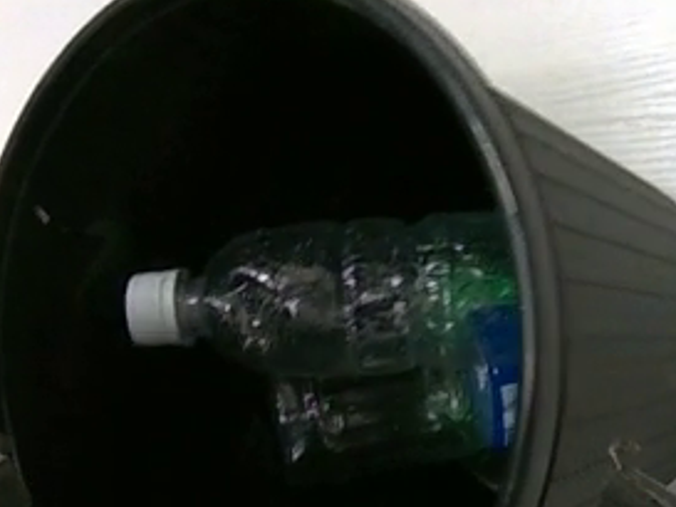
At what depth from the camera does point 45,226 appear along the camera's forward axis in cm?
39.3

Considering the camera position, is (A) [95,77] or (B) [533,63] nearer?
(A) [95,77]

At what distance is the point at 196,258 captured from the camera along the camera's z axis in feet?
1.438

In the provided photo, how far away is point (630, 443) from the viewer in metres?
0.324

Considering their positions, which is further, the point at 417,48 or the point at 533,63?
the point at 533,63

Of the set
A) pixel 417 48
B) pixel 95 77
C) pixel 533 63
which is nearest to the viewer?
pixel 417 48

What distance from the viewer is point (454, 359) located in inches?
14.35

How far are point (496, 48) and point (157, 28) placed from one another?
0.252 metres

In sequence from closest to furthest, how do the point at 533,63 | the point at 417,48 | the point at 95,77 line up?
the point at 417,48 < the point at 95,77 < the point at 533,63

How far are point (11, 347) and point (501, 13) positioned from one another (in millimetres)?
315

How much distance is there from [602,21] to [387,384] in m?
0.243

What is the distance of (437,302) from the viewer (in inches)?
14.38

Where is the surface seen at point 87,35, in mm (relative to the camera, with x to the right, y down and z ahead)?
(-85, -73, 342)

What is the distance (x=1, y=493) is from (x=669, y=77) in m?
0.422

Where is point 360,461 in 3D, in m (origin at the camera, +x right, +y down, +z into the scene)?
(0.009, 0.083, 0.377)

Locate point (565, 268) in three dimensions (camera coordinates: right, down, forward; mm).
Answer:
(61, 4, 259)

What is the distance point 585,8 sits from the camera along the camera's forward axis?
0.514m

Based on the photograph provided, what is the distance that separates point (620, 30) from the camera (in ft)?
1.647

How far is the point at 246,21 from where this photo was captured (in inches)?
13.43

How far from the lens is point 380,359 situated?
370mm

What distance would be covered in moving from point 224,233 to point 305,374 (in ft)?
0.294

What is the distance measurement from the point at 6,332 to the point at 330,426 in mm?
138
